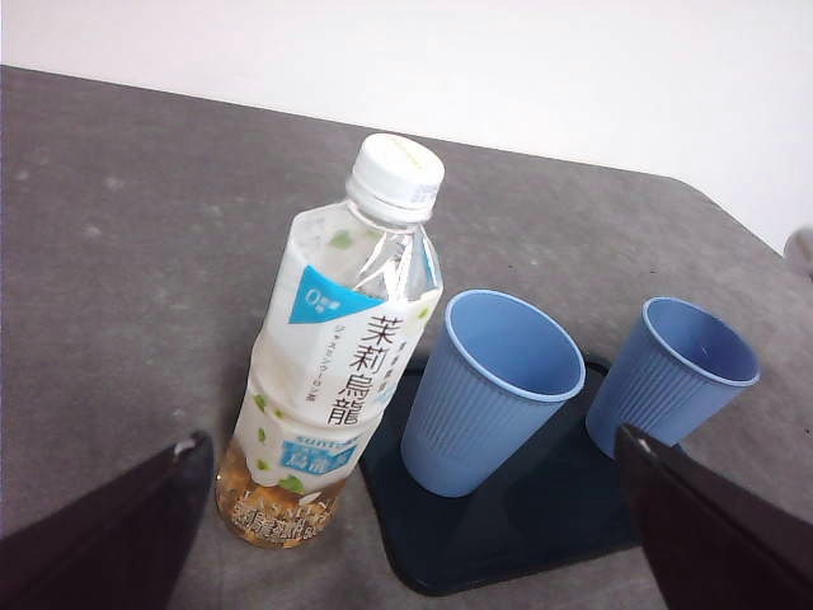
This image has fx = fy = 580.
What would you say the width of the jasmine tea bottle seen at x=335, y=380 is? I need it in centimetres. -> 5.9 cm
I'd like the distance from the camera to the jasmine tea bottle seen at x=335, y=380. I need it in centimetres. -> 22.2 cm
